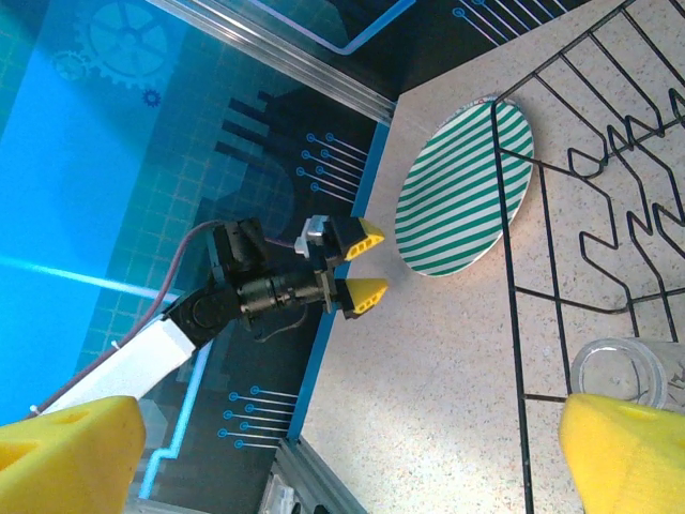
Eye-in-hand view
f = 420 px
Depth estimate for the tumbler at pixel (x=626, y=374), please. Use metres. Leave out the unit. 0.259
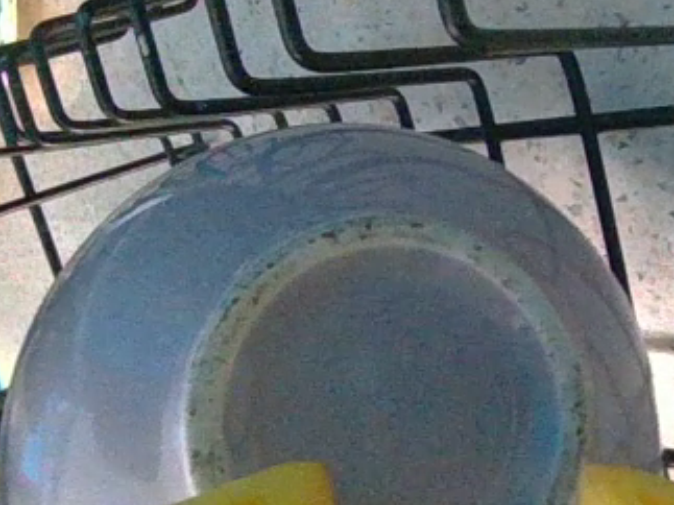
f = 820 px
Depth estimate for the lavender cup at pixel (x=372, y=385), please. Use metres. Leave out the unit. 0.105
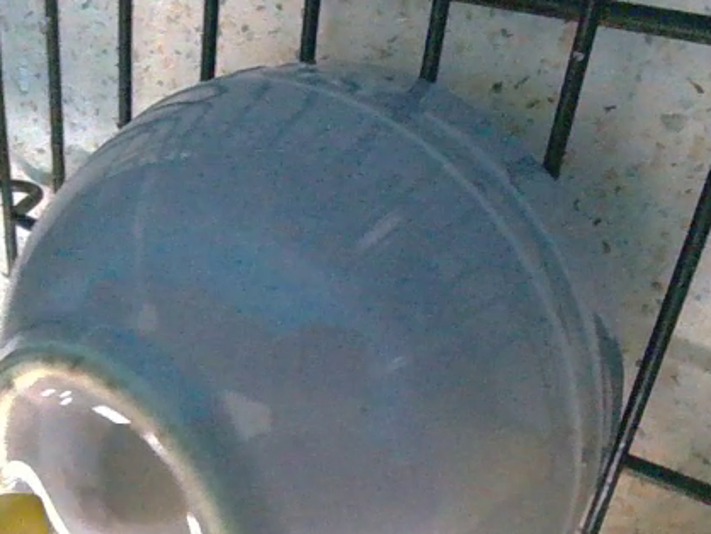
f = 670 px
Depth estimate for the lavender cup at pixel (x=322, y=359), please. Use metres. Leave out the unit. 0.083
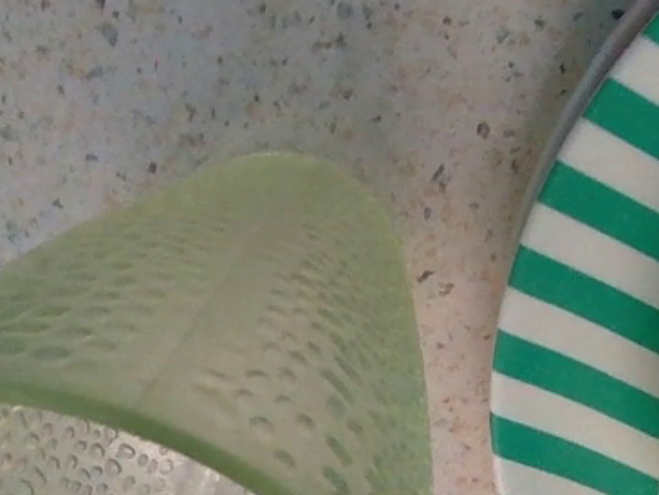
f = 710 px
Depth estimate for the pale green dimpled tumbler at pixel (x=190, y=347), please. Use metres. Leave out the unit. 0.071
